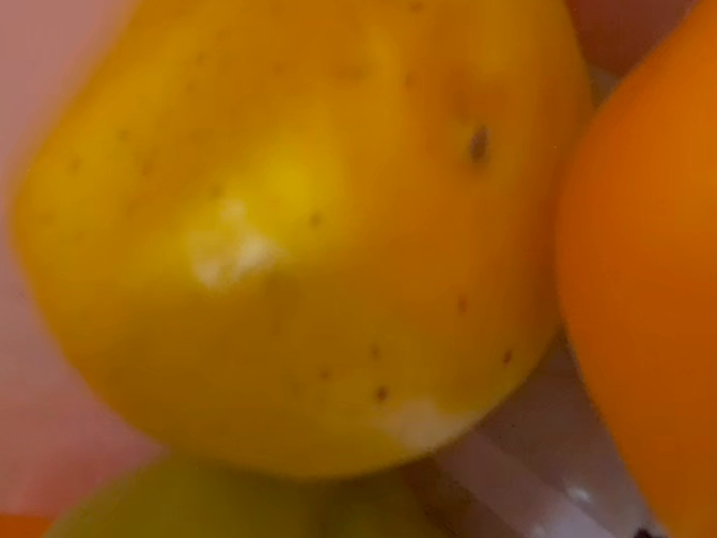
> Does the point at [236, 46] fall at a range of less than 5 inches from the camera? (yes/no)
Yes
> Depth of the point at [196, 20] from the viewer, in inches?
About 3.1 inches
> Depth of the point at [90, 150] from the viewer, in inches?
About 3.2 inches
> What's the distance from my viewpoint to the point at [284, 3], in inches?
About 3.0 inches
